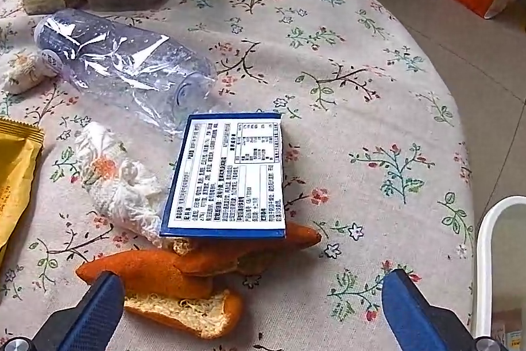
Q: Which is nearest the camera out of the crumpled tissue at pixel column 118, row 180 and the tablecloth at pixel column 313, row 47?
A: the crumpled tissue
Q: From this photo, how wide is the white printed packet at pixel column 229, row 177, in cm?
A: Maybe 5.5 cm.
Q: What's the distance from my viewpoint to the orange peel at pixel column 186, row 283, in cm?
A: Roughly 17.0 cm.
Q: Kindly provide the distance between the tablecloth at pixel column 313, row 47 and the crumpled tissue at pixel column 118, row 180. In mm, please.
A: It's about 190 mm.
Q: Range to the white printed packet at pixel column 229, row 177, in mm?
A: Maybe 177 mm.
